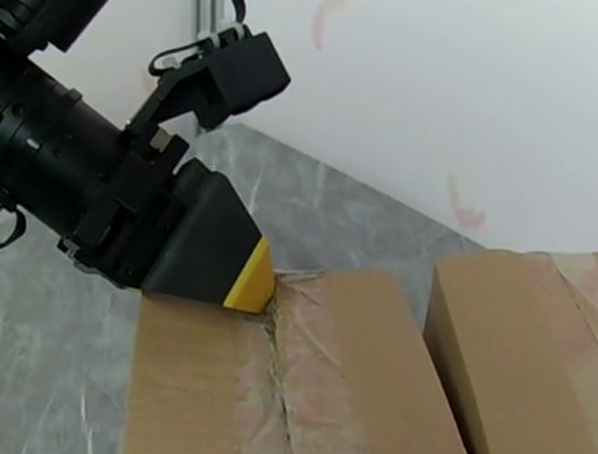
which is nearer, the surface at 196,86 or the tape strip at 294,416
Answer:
the tape strip at 294,416
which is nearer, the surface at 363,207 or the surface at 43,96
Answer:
the surface at 43,96
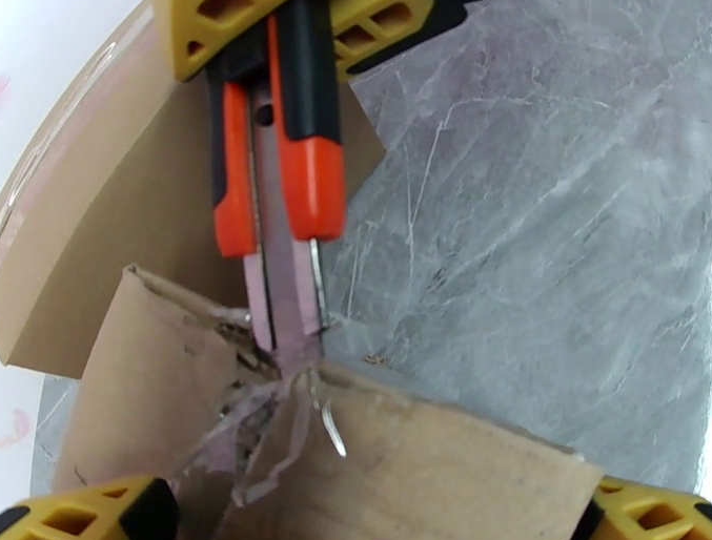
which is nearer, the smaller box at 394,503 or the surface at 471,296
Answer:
the smaller box at 394,503
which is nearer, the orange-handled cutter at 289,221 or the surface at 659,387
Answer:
the orange-handled cutter at 289,221
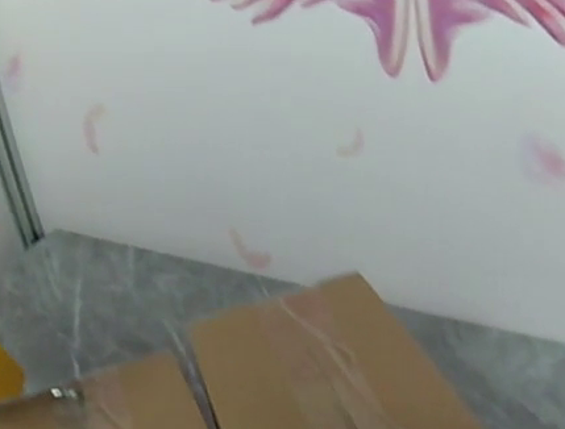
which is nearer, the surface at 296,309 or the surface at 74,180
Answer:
the surface at 296,309
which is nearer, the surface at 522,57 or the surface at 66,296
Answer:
the surface at 522,57
